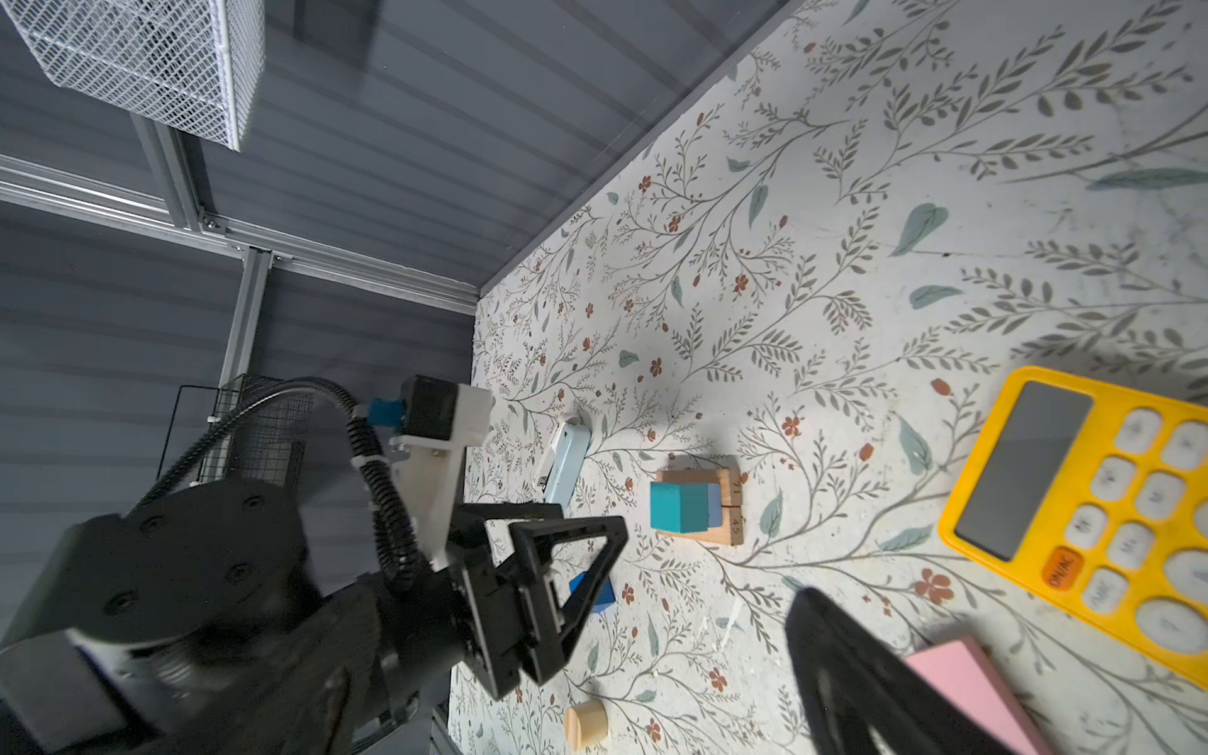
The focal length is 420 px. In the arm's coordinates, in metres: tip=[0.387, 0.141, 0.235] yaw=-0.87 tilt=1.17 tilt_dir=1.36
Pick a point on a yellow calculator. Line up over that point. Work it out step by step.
Yellow calculator: at (1076, 509)
Where the gripper would land: (935, 562)
Gap right in the picture ~ 0.058 m
Gap up in the picture ~ 0.022 m
Picture right, in the arm's axes = (cos(yaw), sin(yaw)) = (cos(-0.87), sin(-0.87)) = (0.645, -0.764)
Picture up, in the arm's axes = (-sin(yaw), cos(yaw)) = (0.764, 0.645)
Move = gap right * picture right + gap up * picture up = 0.058 * (0.645, -0.764) + 0.022 * (0.764, 0.645) = (0.054, -0.030) m
Goal = tip + move = (0.387, 0.141) + (0.054, -0.030) = (0.441, 0.111) m
Length of the move = sqrt(0.054**2 + (-0.030)**2) = 0.062 m
Lined up before the move (within 0.02 m)? 0.062 >= 0.02, so no
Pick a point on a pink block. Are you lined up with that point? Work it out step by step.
Pink block: at (954, 667)
Where the gripper would land: (935, 562)
Gap right in the picture ~ 0.002 m
Gap up in the picture ~ -0.041 m
Picture right, in the arm's axes = (cos(yaw), sin(yaw)) = (cos(-0.87), sin(-0.87)) = (0.645, -0.764)
Picture up, in the arm's axes = (-sin(yaw), cos(yaw)) = (0.764, 0.645)
Move = gap right * picture right + gap up * picture up = 0.002 * (0.645, -0.764) + (-0.041) * (0.764, 0.645) = (-0.030, -0.028) m
Goal = tip + move = (0.387, 0.141) + (-0.030, -0.028) = (0.357, 0.113) m
Length of the move = sqrt((-0.030)**2 + (-0.028)**2) = 0.041 m
Lined up (within 0.02 m)? 0.041 >= 0.02, so no
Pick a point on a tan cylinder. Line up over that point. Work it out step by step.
Tan cylinder: at (585, 716)
Where the gripper would land: (935, 562)
Gap right in the picture ~ -0.293 m
Gap up in the picture ~ -0.135 m
Picture right, in the arm's axes = (cos(yaw), sin(yaw)) = (cos(-0.87), sin(-0.87)) = (0.645, -0.764)
Picture up, in the arm's axes = (-sin(yaw), cos(yaw)) = (0.764, 0.645)
Move = gap right * picture right + gap up * picture up = -0.293 * (0.645, -0.764) + (-0.135) * (0.764, 0.645) = (-0.292, 0.137) m
Goal = tip + move = (0.387, 0.141) + (-0.292, 0.137) = (0.095, 0.278) m
Length of the move = sqrt((-0.292)**2 + 0.137**2) = 0.323 m
Lined up before the move (within 0.02 m)? 0.323 >= 0.02, so no
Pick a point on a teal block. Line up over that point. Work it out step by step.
Teal block: at (677, 501)
Where the gripper would land: (935, 562)
Gap right in the picture ~ -0.118 m
Gap up in the picture ~ 0.033 m
Picture right, in the arm's axes = (cos(yaw), sin(yaw)) = (cos(-0.87), sin(-0.87)) = (0.645, -0.764)
Picture up, in the arm's axes = (-sin(yaw), cos(yaw)) = (0.764, 0.645)
Move = gap right * picture right + gap up * picture up = -0.118 * (0.645, -0.764) + 0.033 * (0.764, 0.645) = (-0.051, 0.111) m
Goal = tip + move = (0.387, 0.141) + (-0.051, 0.111) = (0.336, 0.252) m
Length of the move = sqrt((-0.051)**2 + 0.111**2) = 0.122 m
Lined up before the move (within 0.02 m)? 0.122 >= 0.02, so no
